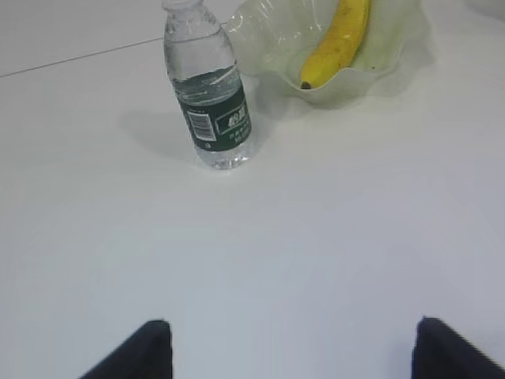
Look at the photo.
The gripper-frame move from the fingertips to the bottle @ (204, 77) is 0.07 meters to the left, 0.04 meters up and 0.31 meters forward.
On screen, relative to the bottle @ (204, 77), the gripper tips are lower.
